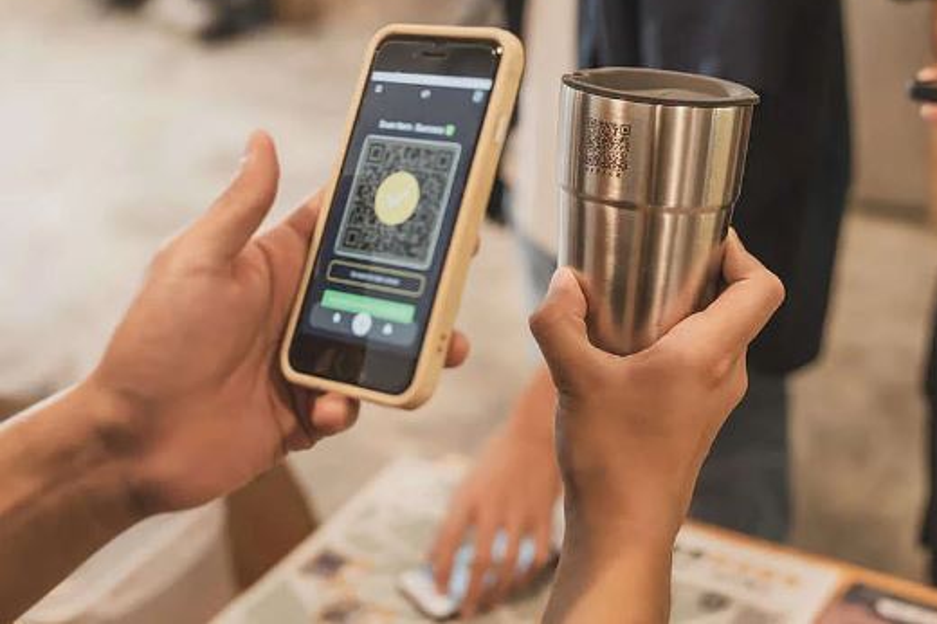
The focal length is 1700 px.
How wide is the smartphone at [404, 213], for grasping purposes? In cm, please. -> 5.8cm.
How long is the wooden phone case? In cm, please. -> 14.9cm.
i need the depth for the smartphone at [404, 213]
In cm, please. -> 65.1cm.
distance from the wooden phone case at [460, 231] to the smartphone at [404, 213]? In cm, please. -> 2.4cm.
